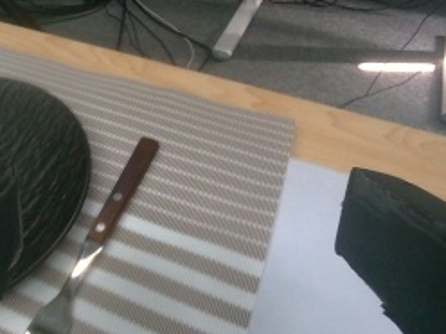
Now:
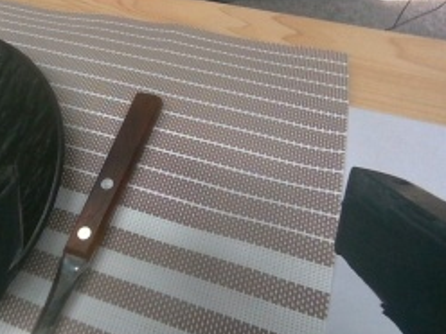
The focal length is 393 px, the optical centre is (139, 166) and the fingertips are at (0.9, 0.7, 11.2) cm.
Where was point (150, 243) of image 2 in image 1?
[146, 239]
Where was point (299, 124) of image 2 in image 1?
[253, 167]
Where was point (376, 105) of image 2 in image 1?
[312, 158]
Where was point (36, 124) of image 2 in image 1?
[71, 153]
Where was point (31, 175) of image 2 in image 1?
[67, 186]
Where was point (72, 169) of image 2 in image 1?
[95, 187]
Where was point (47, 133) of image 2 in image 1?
[79, 159]
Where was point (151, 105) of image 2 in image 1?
[152, 146]
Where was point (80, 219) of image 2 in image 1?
[98, 218]
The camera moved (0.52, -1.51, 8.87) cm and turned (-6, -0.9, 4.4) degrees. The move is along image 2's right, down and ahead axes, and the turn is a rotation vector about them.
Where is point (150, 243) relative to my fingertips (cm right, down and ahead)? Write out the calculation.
Match in image 1: (146, 239)
Lens distortion: small
With the camera's turn undone = (146, 239) rotated by (6, 0.9, -4.4) degrees = (156, 196)
Shift in y = 196 − 243 = -47 px
Pixels from centre = 196 − 166 = 30 px
Depth = (focal length × move down − pixels from centre × move ahead) / shift = (393 × (-1.51) − 30 × 8.87) / (-47) = (-593.43 − 266.1) / (-47) = -859.53 / (-47) = 18.3 cm
Right of the camera = (x − centre x) × depth / focal length = (150 − 139) × 18.3 / 393 = 0.5 cm
Down from the camera = (y − centre y) × depth / focal length = (243 − 166) × 18.3 / 393 = 3.6 cm
From the fingertips = (right, down, depth) − fingertips = (0.5, 3.6, 18.3) − (0.9, 0.7, 11.2) = (-0.4, 2.9, 7.1) cm
Between the fingers? no
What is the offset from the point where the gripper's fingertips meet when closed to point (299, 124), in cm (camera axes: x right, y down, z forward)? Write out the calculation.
Match in image 1: (253, 167)
Lens distortion: small
With the camera's turn undone = (253, 167) rotated by (6, 0.9, -4.4) degrees = (259, 117)
Shift in x = 259 − 299 = -40 px
Pixels from centre = 259 − 139 = 120 px
Depth = (focal length × move right − pixels from centre × move ahead) / shift = (393 × 0.52 − 120 × 8.87) / (-40) = (204.36 − 1064.4) / (-40) = -860.04 / (-40) = 21.5 cm
Right of the camera = (x − centre x) × depth / focal length = (299 − 139) × 21.5 / 393 = 8.8 cm
Down from the camera = (y − centre y) × depth / focal length = (124 − 166) × 21.5 / 393 = -2.3 cm
From the fingertips = (right, down, depth) − fingertips = (8.8, -2.3, 21.5) − (0.9, 0.7, 11.2) = (7.9, -3.0, 10.3) cm
Between the fingers? no
